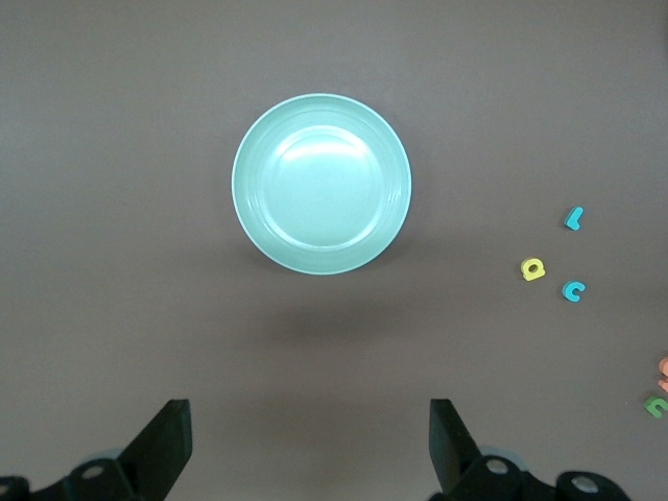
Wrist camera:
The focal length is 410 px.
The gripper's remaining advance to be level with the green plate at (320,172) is 31.2 cm.
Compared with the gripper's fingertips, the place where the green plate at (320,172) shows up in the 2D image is higher.
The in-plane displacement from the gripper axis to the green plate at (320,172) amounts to 0.9 cm left and 13.0 cm up.
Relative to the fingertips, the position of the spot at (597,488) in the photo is lower.
